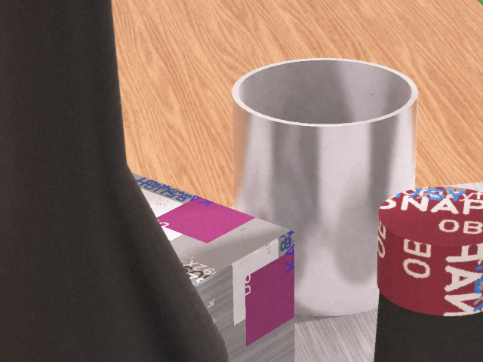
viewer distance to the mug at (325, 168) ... 73 cm
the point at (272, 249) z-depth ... 62 cm
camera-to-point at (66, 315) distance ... 34 cm
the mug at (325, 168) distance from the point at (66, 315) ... 40 cm
